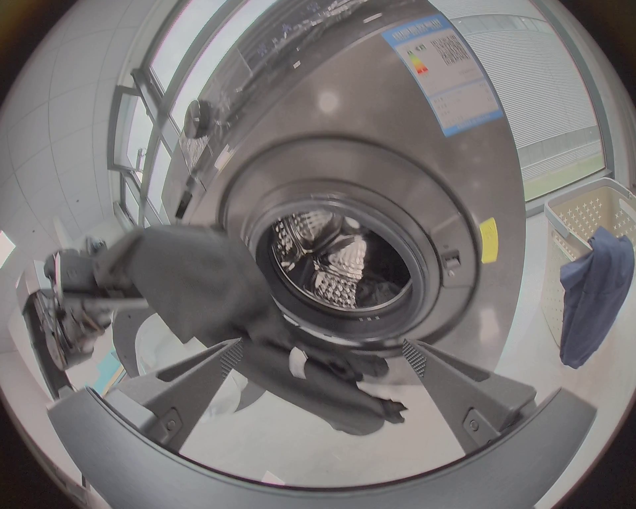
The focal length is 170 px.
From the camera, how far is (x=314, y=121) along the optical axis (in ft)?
0.457

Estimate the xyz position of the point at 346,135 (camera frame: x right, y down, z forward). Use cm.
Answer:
(2.7, -11.1, 14.0)

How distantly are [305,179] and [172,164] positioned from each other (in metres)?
0.283

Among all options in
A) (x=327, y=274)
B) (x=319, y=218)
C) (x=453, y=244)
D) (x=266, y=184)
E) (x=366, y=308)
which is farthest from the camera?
(x=327, y=274)

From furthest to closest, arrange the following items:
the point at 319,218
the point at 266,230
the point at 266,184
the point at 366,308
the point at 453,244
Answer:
the point at 319,218 → the point at 366,308 → the point at 266,230 → the point at 266,184 → the point at 453,244

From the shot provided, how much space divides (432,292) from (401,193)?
0.483 feet

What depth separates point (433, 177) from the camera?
0.445ft

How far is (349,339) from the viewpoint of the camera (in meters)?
0.350

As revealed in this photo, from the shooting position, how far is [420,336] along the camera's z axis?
11.11 inches

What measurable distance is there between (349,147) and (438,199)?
104 mm

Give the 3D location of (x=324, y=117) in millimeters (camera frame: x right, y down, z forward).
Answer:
(6, -127, 134)

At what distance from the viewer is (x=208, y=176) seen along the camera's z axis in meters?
0.226

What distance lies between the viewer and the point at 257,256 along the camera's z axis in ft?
1.039

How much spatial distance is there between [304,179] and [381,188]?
8.8 cm

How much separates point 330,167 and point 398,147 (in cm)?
7.3

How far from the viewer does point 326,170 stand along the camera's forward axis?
0.177 metres

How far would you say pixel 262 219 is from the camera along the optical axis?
0.244m

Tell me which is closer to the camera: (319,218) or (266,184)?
(266,184)

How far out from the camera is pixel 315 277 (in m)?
0.651

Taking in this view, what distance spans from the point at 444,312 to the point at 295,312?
305 millimetres

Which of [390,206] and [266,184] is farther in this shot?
[266,184]

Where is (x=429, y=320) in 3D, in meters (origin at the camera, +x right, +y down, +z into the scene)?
(0.190, 0.113, 0.249)

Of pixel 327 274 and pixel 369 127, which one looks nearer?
pixel 369 127
